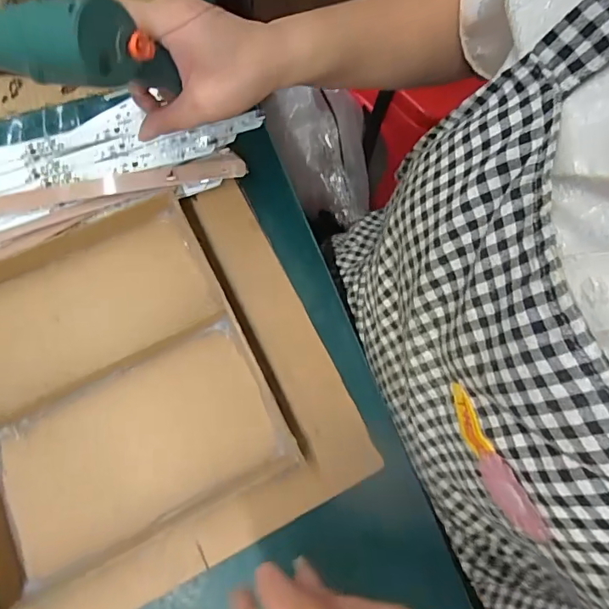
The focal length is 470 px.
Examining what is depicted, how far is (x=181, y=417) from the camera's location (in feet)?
1.17

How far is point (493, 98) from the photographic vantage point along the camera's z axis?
9.38 inches

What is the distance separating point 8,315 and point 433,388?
12.18 inches

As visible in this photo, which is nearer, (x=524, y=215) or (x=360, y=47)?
(x=524, y=215)

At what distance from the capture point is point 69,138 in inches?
14.75

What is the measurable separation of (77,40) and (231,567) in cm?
33.4

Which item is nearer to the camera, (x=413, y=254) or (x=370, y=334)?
(x=413, y=254)

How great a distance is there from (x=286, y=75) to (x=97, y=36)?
0.451 feet

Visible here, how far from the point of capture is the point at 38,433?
0.34 m

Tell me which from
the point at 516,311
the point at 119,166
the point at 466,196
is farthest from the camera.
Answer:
the point at 119,166

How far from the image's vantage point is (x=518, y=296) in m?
0.21

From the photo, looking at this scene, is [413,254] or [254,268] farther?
[254,268]

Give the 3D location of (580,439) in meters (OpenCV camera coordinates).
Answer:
(0.101, 0.048, 0.198)

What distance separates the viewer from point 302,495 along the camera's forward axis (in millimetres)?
348

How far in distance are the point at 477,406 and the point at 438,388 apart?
0.03 meters

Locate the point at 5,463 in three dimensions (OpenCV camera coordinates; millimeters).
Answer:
(-214, 111, 332)

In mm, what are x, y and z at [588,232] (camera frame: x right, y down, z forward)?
(110, -30, 198)

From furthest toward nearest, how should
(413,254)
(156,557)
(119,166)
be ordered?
(119,166) → (156,557) → (413,254)

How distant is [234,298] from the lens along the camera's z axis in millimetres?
378

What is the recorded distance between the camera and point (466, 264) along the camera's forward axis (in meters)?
0.25

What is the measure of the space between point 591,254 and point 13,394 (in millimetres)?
367

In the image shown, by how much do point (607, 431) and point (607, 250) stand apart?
2.54 inches

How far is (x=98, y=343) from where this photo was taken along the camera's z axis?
0.36 metres
